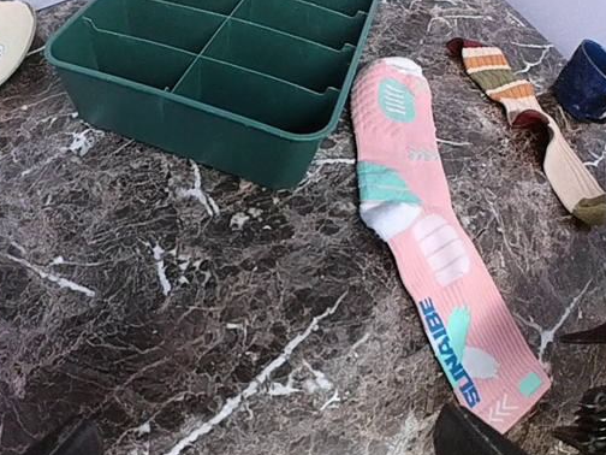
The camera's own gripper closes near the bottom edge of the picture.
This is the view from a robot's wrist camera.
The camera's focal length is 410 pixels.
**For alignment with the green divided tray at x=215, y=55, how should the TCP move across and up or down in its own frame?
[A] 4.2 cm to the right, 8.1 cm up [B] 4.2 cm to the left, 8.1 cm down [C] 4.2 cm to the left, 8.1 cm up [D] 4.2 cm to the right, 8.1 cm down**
C

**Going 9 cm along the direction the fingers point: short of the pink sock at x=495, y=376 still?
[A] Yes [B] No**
A

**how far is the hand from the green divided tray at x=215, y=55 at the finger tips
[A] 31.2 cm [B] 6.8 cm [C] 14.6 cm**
A

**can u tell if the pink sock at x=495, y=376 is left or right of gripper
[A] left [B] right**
B

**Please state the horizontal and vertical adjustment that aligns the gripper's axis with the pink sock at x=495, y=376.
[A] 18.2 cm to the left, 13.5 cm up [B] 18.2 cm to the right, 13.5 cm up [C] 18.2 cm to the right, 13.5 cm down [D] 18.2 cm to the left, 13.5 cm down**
C

